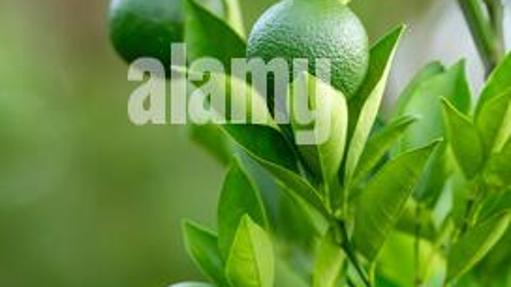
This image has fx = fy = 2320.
please estimate depth for the green citrus fruit located at (314, 38)
Use cm. Round it. Leave out the unit.
Answer: 70
Along the viewing direction, how far away is the spot at pixel (213, 30)? Use cm. Round it. Leave out the unit.
Answer: 77
Given the spot at pixel (297, 59) and the spot at pixel (166, 34), return the one closer to the camera.
Answer: spot at pixel (297, 59)
How far is the pale green new leaf located at (386, 199) from where the picture was taken? Use cm. Round it. Leave out the unit.
Answer: 75
From where this photo was taken, how far away is the spot at pixel (198, 19)? Use cm. Round it. Leave out the unit.
Answer: 77
